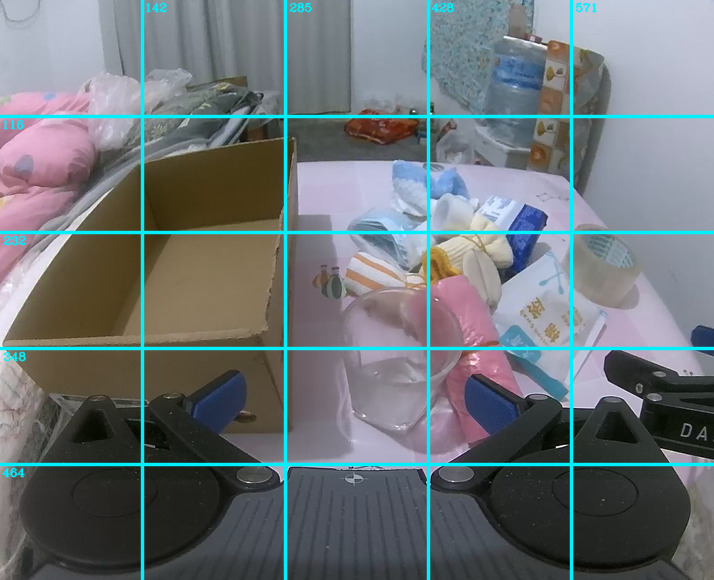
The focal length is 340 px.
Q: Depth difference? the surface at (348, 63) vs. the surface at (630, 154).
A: About 159.9cm
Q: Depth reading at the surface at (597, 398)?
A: About 23.6cm
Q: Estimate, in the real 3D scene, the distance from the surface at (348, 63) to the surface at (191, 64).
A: About 131.3cm
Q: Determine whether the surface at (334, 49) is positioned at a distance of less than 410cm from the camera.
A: Yes
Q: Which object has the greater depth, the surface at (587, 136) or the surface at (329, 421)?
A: The surface at (587, 136)
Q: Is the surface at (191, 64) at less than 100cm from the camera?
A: No
